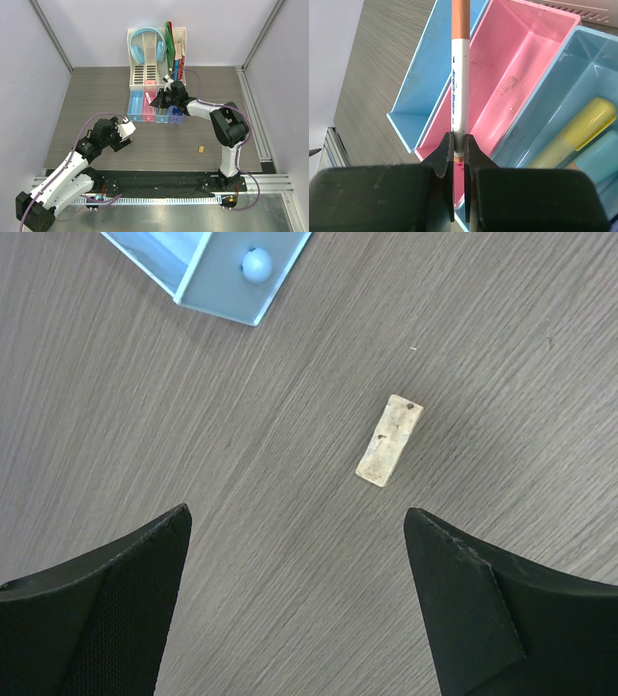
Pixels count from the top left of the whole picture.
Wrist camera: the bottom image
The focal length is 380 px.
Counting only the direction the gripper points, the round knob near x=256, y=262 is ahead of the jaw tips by 143 millimetres.
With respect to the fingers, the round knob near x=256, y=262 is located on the left.
